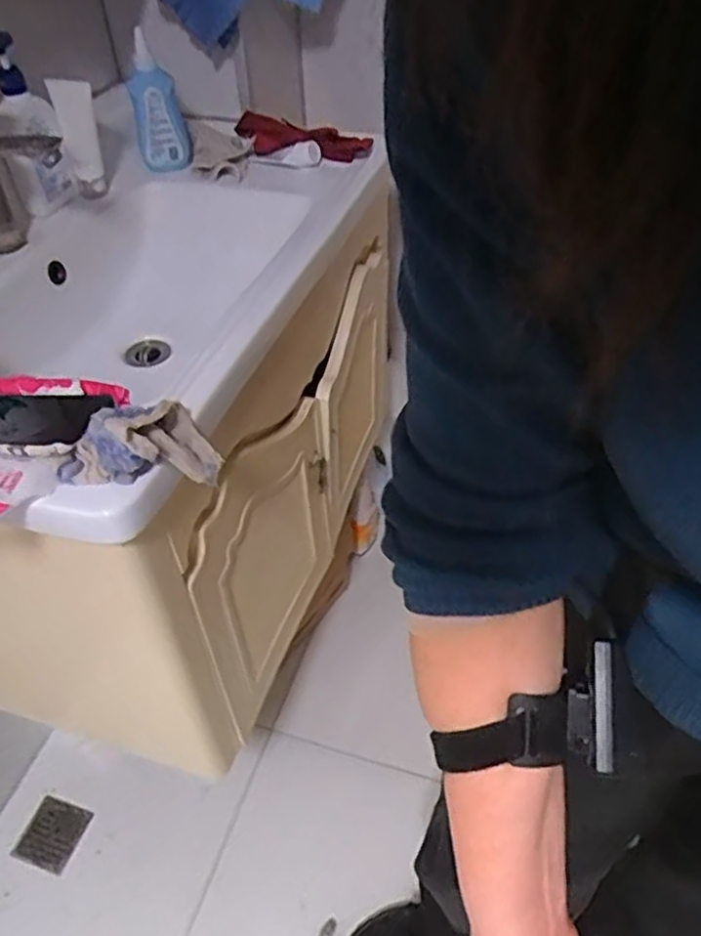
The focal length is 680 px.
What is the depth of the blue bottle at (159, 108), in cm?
101.6
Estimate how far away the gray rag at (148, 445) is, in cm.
54.6
